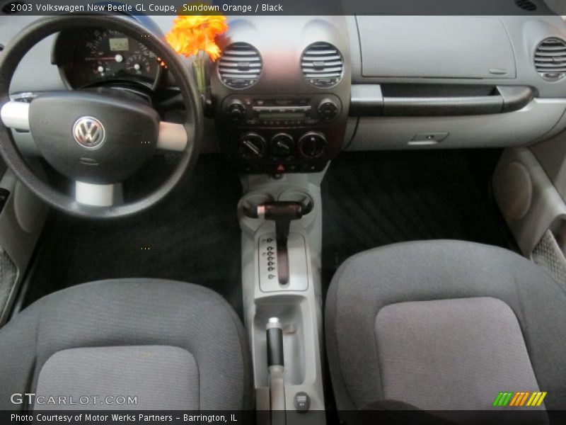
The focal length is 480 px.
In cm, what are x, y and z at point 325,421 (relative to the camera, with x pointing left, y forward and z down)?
(-9, 102, 44)

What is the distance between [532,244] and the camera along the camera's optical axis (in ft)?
4.56

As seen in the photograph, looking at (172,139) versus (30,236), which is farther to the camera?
(30,236)

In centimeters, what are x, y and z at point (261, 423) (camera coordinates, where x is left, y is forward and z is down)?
(5, 101, 45)

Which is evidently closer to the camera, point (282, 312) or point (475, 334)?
point (475, 334)

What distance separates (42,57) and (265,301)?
730 mm

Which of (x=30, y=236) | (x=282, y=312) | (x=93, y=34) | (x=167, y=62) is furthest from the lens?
(x=30, y=236)

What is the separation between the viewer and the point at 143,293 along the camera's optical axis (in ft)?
3.13

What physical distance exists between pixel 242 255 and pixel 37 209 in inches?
25.8

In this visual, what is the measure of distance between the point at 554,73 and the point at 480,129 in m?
0.19

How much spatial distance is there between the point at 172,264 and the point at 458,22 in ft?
3.44

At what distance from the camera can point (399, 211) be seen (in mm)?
1637

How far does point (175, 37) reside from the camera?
79cm

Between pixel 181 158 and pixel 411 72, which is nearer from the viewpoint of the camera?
pixel 181 158

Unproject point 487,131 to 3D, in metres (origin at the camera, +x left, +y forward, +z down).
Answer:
(-0.50, 1.16, -0.20)

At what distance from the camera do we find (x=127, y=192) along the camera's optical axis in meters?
1.60

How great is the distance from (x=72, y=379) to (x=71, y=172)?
0.38 m

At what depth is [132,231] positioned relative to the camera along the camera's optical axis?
158 cm

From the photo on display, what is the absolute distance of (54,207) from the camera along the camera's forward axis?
82 cm

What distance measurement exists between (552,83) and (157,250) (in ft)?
3.89

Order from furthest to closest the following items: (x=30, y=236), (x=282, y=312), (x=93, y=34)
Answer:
1. (x=30, y=236)
2. (x=282, y=312)
3. (x=93, y=34)

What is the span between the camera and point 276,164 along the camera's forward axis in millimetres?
1078

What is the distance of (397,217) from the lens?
5.32 feet
